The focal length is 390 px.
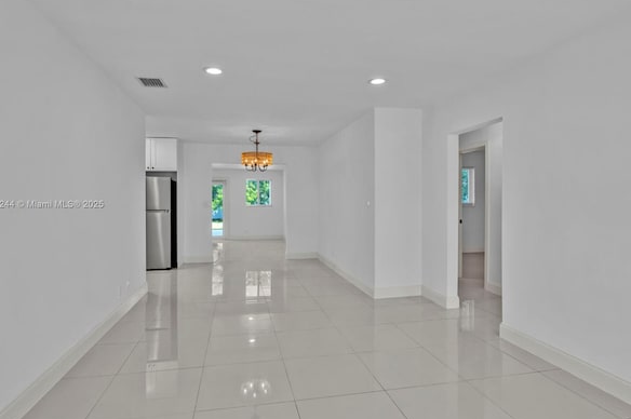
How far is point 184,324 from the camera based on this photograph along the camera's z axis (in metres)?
4.24

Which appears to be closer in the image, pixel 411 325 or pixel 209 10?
pixel 209 10

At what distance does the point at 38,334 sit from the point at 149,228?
510 cm

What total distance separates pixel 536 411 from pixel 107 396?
2839mm

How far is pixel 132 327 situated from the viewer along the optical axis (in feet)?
13.5

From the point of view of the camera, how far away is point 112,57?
10.9 ft

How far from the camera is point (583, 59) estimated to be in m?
2.92

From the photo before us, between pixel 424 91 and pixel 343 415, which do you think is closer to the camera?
pixel 343 415

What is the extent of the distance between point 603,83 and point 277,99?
3263 millimetres

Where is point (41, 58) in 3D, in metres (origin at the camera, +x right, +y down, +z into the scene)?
(-1.87, -1.03, 2.61)

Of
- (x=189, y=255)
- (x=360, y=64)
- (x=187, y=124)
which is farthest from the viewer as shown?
(x=189, y=255)

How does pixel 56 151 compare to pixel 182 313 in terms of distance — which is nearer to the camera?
pixel 56 151

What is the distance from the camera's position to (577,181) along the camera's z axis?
9.76ft

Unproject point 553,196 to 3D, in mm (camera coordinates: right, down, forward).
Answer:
(1951, -112, 3200)

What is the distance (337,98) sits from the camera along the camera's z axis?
15.6 feet

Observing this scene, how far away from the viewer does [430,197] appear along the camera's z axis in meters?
5.20

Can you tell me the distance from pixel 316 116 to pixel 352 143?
905 mm

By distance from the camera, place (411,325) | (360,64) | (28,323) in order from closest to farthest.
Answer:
(28,323) → (360,64) → (411,325)

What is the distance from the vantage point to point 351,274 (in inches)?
253

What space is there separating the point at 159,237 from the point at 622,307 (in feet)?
23.1

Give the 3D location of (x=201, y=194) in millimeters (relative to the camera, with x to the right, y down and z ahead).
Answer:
(-2470, -317, 8351)

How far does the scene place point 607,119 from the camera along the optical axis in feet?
8.99

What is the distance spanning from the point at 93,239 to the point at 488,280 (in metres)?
5.15
